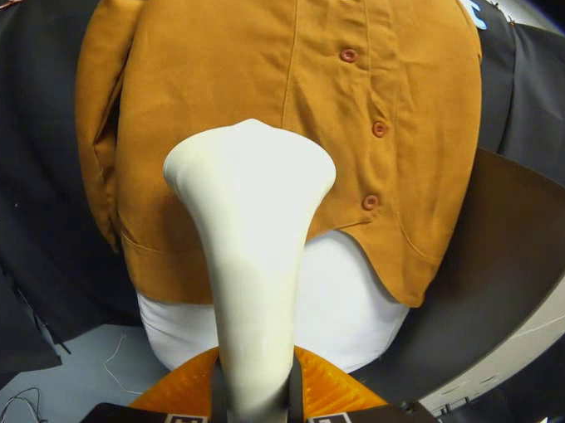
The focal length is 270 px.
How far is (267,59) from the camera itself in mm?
191

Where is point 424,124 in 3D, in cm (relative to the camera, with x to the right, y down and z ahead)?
(13.7, -9.8, 22.4)

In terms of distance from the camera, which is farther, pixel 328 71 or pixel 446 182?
pixel 446 182

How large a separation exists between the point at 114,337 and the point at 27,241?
2.041 feet

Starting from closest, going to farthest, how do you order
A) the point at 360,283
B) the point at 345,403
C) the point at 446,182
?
the point at 345,403, the point at 446,182, the point at 360,283

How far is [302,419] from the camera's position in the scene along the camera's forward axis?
6.6 cm

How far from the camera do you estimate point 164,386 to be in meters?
0.082

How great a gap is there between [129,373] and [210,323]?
98.2cm

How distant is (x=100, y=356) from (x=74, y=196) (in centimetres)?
82.3

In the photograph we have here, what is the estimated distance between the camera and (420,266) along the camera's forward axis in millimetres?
259

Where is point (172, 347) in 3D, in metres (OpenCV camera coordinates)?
(-0.122, 0.173, 0.250)

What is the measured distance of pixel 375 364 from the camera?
0.352 metres

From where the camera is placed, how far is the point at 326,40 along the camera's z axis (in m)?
0.189

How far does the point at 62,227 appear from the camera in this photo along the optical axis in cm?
57.3

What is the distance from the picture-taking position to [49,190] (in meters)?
0.515

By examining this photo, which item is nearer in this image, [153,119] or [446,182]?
[153,119]

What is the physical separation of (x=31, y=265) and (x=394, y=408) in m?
1.015

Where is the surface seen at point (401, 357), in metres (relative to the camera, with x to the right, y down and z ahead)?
(0.175, 0.231, 0.304)

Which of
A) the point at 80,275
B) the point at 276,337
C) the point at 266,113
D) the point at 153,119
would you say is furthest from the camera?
the point at 80,275

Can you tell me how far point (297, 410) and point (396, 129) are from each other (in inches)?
9.73

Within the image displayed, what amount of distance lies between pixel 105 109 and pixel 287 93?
0.159 m

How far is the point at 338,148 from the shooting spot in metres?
0.219
